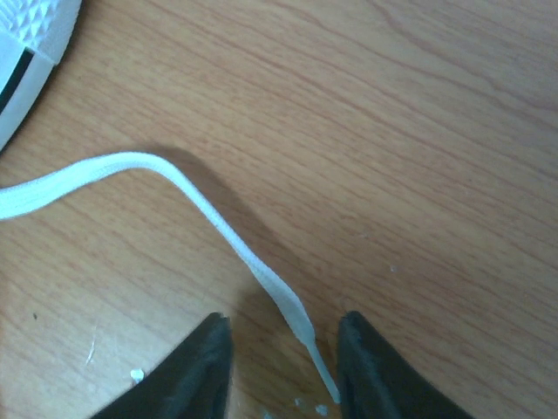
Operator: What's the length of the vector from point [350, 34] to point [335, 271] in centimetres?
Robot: 7.6
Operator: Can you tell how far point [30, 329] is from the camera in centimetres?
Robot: 10.8
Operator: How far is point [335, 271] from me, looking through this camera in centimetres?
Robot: 10.1
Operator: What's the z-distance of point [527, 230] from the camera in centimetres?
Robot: 9.7
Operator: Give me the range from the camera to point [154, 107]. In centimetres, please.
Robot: 11.3
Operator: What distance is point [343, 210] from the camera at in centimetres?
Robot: 10.3
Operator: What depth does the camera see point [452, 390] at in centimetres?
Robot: 9.4
